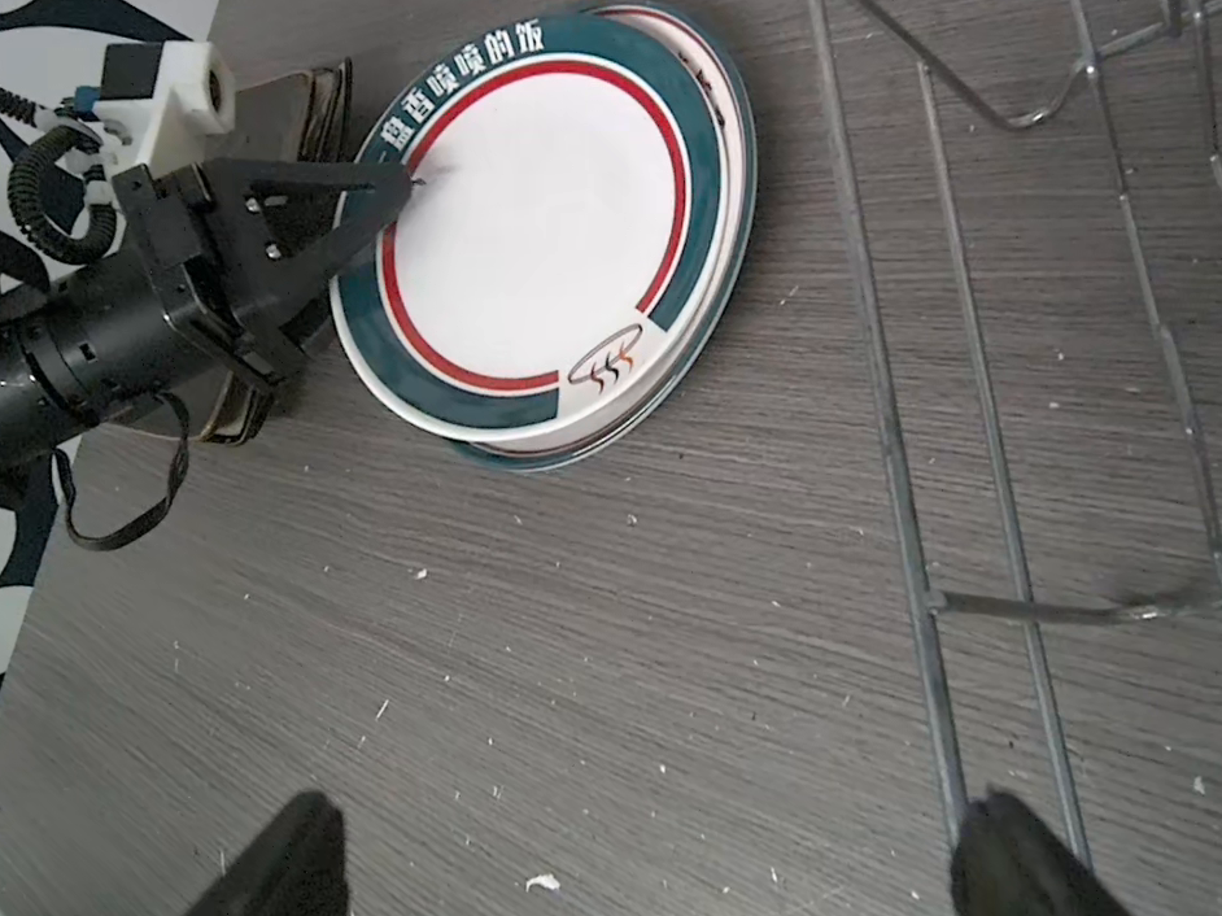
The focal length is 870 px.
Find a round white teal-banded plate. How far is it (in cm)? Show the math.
Position in the image: (518, 304)
Endpoints: (494, 441), (579, 15)
Size in pixels = √((579 − 494)² + (441 − 15)²) = 434 px
Physical size ≈ 18.4 cm
Depth = focal length × physical size / size in pixels = 870 × 18.4 / 434 = 36.9 cm
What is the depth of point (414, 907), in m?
0.352
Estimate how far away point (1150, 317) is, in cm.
25.2
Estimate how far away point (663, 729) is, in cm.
31.1
